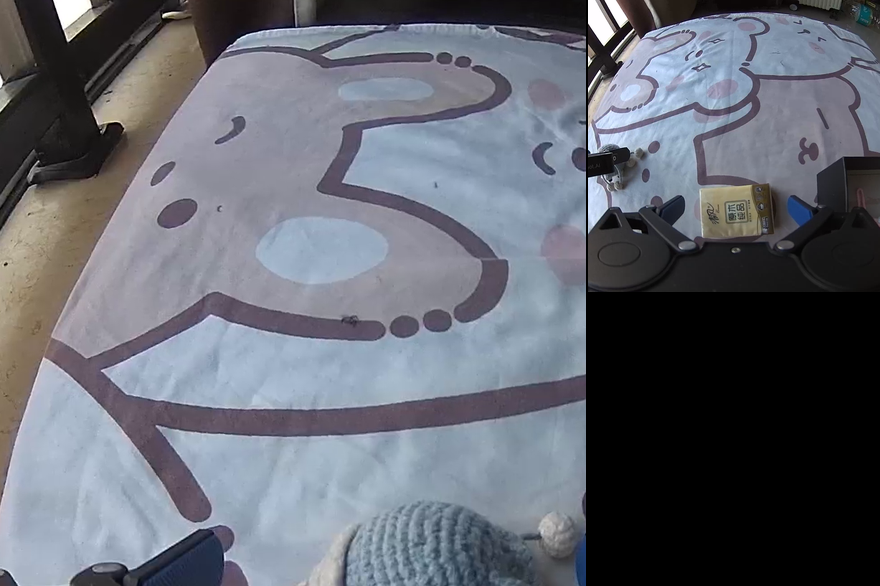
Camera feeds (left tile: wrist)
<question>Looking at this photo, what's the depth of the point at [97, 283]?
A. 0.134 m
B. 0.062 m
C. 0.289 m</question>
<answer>C. 0.289 m</answer>
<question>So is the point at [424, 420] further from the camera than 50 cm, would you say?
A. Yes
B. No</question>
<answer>B. No</answer>
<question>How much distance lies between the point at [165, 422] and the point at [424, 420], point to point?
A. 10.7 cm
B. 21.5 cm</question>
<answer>A. 10.7 cm</answer>
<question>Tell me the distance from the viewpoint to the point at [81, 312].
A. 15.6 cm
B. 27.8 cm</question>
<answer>B. 27.8 cm</answer>
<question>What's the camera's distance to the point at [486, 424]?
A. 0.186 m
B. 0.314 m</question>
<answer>A. 0.186 m</answer>
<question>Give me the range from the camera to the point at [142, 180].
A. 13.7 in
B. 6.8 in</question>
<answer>A. 13.7 in</answer>
